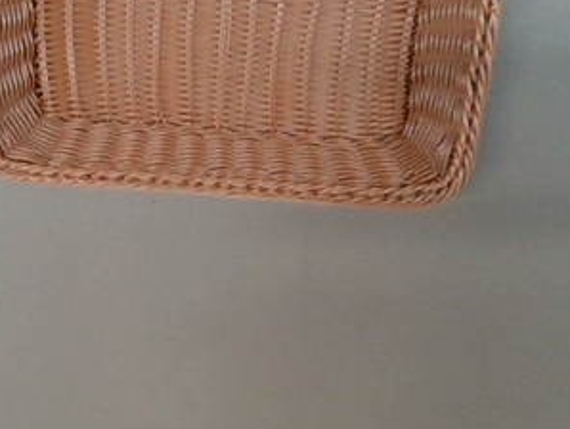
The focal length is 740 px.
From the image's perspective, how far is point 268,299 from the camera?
59.8cm

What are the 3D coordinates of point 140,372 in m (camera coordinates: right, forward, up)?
(-0.121, 0.607, -0.132)

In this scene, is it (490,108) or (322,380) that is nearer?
(490,108)

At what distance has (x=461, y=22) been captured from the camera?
1.659 ft

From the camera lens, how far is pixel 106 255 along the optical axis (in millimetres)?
577

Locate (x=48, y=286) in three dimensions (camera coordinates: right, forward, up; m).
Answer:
(-0.190, 0.580, -0.058)

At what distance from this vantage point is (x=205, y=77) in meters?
0.544

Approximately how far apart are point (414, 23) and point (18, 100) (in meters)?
0.288

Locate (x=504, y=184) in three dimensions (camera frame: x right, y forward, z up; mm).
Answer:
(166, 588, 22)

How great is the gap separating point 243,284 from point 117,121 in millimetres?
162

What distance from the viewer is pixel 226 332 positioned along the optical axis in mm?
603

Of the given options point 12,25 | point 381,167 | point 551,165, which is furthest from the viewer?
point 551,165

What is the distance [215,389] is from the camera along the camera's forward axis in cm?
61.7

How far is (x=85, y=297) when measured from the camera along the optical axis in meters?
0.585

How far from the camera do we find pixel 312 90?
0.553 m

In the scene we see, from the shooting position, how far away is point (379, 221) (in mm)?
588

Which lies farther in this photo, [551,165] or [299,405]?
[299,405]

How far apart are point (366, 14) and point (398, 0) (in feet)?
0.079

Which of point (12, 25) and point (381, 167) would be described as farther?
point (381, 167)

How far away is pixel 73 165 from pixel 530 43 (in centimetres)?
34.0

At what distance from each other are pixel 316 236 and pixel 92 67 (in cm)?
21.3

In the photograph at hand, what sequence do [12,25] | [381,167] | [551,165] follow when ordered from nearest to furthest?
1. [12,25]
2. [381,167]
3. [551,165]

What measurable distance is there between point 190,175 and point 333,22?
151 mm
